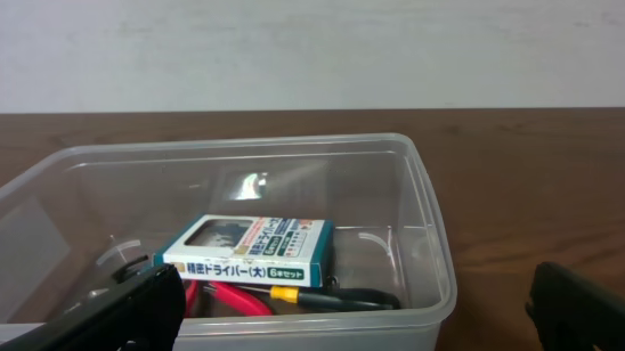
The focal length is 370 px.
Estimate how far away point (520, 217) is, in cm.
37.1
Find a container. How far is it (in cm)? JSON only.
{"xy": [98, 204], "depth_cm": 34.5}
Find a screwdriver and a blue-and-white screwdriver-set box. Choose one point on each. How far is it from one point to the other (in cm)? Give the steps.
Screwdriver: pixel (355, 300), depth ≈ 27.5 cm
Blue-and-white screwdriver-set box: pixel (245, 250), depth ≈ 29.4 cm
Offset across the image ≈ 9.3 cm
Depth offset = 29.4 - 27.5 = 1.9 cm
Total distance = √(offset across the image² + depth offset²) = √(9.3² + 1.9²) = 9.5 cm
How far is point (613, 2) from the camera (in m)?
0.516
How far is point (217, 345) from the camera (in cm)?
17.8
